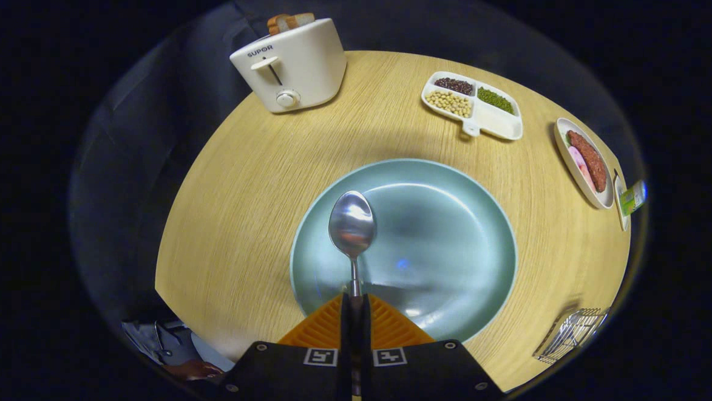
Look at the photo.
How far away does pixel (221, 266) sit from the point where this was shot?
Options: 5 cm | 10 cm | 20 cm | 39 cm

20 cm

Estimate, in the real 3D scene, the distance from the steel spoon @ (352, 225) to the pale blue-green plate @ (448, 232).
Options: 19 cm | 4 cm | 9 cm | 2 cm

9 cm

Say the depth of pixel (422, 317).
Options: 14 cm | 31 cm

14 cm

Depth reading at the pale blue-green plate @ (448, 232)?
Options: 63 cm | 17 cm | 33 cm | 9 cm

17 cm

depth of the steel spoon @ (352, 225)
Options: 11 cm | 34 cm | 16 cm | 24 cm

16 cm

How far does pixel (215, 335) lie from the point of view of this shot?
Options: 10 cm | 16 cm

16 cm

